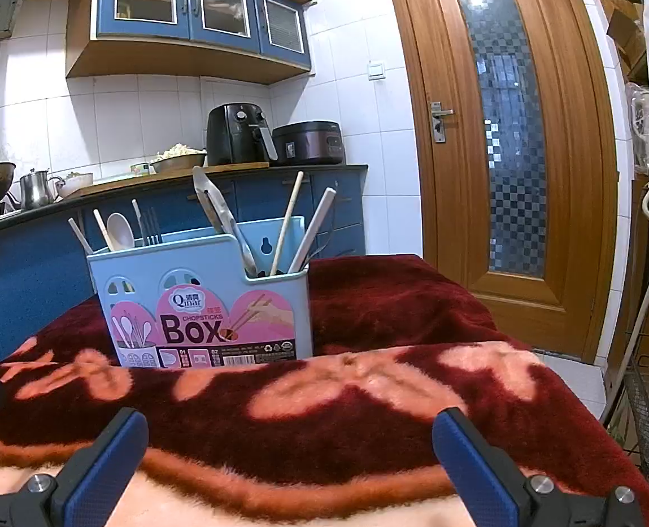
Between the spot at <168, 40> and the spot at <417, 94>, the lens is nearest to the spot at <168, 40>.
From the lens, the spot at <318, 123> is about 1.42 metres away.
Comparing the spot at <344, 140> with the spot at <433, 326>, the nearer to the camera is the spot at <433, 326>.
